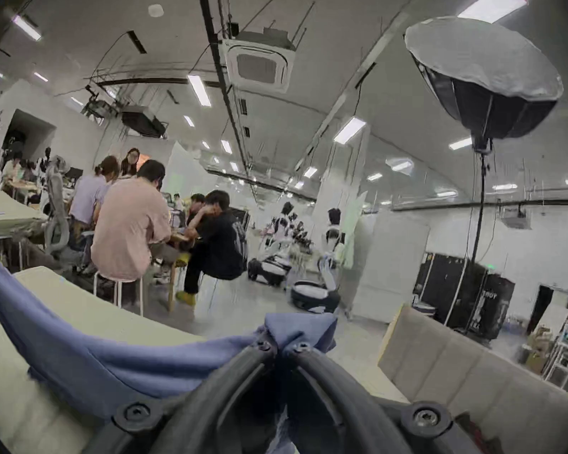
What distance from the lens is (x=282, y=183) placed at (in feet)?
28.80

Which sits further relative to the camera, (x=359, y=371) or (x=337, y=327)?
(x=337, y=327)

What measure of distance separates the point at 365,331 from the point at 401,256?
1275 mm

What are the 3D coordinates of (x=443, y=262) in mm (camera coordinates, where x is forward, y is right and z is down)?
(3187, 3191, 646)

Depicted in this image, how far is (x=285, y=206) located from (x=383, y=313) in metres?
2.53

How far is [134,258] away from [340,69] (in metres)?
5.26

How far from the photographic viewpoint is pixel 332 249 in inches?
107.57

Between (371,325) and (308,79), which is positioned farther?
(308,79)

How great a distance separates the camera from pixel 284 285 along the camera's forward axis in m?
3.72

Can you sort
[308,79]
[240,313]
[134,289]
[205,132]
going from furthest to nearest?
[205,132] → [308,79] → [240,313] → [134,289]

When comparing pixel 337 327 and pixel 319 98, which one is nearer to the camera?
pixel 337 327

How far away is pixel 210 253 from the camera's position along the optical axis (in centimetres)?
171.8

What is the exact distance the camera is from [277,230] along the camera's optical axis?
3.58m

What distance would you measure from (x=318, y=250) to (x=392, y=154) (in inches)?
230.20

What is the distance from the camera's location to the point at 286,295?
3250 mm

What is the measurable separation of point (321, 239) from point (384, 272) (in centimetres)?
112.2

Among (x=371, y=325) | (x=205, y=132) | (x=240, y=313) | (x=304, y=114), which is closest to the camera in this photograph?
(x=240, y=313)

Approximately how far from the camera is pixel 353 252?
11.203 ft

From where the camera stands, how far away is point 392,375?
0.68m

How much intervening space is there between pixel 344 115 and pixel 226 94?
3.67 m

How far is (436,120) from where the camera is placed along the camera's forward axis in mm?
3906

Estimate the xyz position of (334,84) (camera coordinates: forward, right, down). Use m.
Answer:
(4.333, 1.262, -3.721)

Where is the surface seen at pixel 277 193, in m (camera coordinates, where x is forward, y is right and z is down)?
(8.546, -0.288, -1.432)
